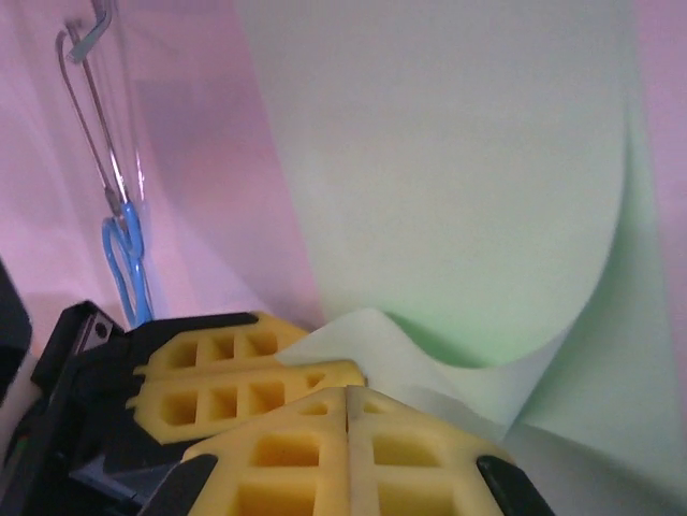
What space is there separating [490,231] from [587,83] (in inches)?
1.20

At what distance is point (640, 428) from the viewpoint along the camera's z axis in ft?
0.232

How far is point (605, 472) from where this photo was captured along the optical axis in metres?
0.078

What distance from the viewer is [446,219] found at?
9.1cm

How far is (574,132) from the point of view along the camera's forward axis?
66 millimetres

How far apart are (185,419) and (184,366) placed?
0.059 ft

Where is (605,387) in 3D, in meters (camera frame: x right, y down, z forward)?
(0.046, 0.023, 0.073)

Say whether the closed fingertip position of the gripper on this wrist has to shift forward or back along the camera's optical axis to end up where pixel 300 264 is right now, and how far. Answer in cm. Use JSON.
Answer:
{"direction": "forward", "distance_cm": 5.5}

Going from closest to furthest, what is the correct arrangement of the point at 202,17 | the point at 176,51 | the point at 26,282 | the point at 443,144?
1. the point at 443,144
2. the point at 202,17
3. the point at 176,51
4. the point at 26,282

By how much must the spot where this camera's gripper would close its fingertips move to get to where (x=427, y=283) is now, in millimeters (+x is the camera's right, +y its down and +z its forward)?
(19, -28, 7)

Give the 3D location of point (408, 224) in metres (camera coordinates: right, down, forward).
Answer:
(0.016, -0.008, 0.101)

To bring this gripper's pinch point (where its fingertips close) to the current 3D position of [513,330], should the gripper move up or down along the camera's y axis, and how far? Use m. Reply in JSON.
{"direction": "up", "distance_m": 0.019}

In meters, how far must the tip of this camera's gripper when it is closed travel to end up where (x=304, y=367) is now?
0.034

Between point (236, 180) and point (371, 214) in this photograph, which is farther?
point (236, 180)

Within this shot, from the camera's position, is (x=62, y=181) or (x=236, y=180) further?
(x=62, y=181)

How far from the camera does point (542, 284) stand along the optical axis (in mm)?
77

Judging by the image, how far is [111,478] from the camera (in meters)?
0.109

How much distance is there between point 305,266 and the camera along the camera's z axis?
14.6 cm

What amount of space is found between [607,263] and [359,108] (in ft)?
0.211

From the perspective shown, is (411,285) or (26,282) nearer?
(411,285)

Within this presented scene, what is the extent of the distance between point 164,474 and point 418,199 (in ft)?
0.300

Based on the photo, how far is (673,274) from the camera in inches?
2.39

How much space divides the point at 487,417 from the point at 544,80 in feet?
0.229

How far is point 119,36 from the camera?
0.798 feet

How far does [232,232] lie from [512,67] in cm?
14.5

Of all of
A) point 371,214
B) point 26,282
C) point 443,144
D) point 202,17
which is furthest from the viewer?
point 26,282

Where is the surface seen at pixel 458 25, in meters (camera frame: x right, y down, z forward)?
(0.021, -0.042, 0.076)
